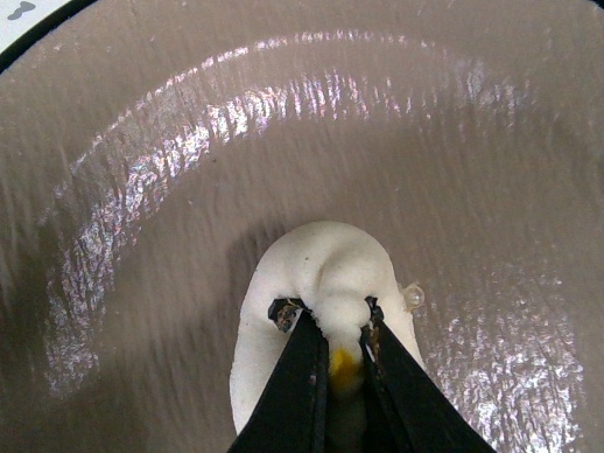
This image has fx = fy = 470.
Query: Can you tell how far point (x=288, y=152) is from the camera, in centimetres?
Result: 12.9
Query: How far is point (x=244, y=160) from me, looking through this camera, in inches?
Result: 5.0
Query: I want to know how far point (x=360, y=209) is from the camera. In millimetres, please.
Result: 127
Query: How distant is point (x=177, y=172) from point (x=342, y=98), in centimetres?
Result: 5.0
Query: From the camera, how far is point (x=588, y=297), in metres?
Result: 0.121
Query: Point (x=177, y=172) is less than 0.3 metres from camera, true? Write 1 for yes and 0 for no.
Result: 1
